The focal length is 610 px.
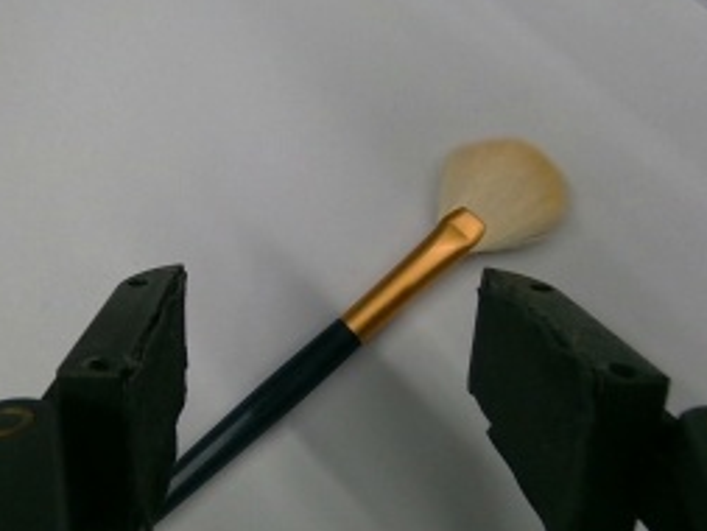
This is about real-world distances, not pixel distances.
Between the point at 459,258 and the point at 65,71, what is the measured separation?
11.2 cm

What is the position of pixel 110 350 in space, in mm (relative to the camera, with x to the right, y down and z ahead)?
(-29, 10, 69)

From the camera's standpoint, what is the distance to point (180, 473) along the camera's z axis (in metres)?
0.124

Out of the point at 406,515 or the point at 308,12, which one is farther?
the point at 308,12

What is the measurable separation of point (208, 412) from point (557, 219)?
0.083m

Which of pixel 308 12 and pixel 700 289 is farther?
pixel 308 12

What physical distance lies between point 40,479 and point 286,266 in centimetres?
8.7

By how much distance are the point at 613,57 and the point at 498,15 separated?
0.027 metres

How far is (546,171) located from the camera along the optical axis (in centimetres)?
13.1

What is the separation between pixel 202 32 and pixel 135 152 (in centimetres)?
3.6

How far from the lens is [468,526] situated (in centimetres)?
12.2

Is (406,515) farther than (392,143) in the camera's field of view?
No

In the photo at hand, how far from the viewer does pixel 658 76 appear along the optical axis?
14.3 centimetres

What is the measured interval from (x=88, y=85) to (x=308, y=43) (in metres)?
0.059

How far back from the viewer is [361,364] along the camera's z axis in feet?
0.428

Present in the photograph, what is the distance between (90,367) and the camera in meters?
0.066

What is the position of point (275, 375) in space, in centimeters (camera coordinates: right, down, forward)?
(-1.7, 2.3, 12.8)

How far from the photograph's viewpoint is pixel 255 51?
0.494 feet

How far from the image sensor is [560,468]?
0.255 feet

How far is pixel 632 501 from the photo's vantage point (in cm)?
7.4

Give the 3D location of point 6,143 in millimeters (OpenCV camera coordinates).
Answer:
(-91, -32, 148)
